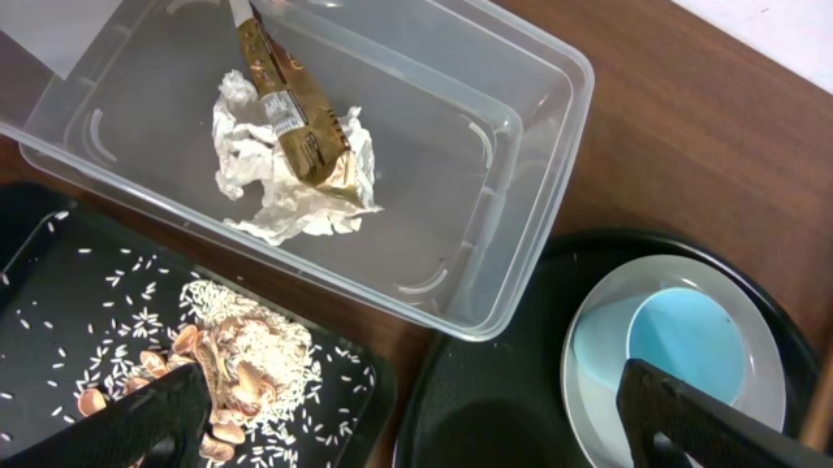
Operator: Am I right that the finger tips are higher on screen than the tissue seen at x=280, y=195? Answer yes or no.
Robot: No
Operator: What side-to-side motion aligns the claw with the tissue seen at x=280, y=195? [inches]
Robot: Left: 3.4 in
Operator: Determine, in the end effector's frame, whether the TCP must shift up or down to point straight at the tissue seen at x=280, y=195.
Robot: Down
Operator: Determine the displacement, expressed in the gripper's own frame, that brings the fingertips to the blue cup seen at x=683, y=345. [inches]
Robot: Right: 7.0 in / down: 4.6 in / forward: 5.9 in
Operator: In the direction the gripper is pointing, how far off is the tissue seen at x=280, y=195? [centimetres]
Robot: Approx. 17.8 cm
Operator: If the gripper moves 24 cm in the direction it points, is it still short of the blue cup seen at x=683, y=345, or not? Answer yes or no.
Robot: No
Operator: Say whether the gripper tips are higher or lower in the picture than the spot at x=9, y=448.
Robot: Higher
